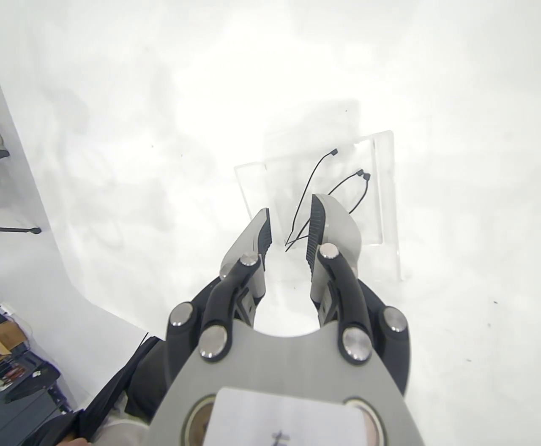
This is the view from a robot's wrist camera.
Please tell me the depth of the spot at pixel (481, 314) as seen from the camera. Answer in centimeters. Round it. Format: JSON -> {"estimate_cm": 16}
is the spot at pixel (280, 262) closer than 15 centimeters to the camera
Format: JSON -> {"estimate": false}
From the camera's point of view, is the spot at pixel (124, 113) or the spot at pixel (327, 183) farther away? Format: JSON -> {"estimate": "spot at pixel (124, 113)"}
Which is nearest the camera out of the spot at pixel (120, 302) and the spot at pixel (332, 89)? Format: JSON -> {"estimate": "spot at pixel (332, 89)"}
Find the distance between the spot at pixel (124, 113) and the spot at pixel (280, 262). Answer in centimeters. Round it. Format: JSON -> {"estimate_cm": 21}
